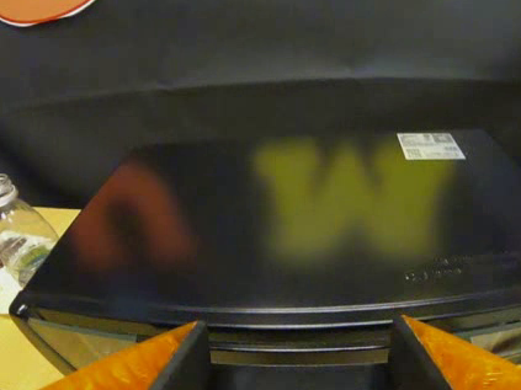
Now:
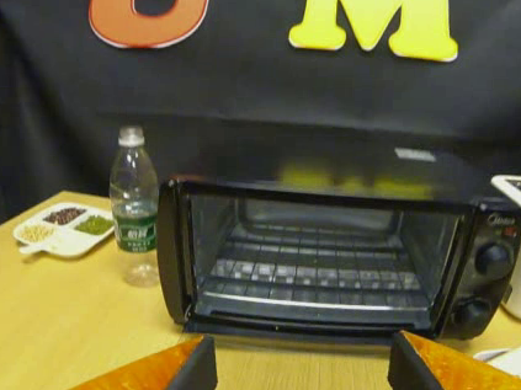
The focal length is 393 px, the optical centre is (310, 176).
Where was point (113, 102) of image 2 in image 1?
[32, 94]
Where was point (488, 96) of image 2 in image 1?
[516, 24]
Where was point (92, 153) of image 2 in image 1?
[26, 155]
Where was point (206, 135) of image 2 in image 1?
[149, 116]
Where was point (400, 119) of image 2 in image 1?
[402, 63]
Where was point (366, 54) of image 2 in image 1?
out of view
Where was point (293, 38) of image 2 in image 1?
out of view
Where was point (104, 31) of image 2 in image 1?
[4, 12]
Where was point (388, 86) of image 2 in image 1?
[380, 20]
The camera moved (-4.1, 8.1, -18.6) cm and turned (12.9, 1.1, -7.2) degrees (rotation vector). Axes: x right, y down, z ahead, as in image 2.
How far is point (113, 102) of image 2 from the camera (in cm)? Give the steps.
Match in image 1: (32, 94)
Lens distortion: too large to triangulate
Depth ≈ 71.5 cm
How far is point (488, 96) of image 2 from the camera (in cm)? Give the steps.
Match in image 1: (516, 24)
Lens distortion: too large to triangulate
Depth ≈ 70.6 cm
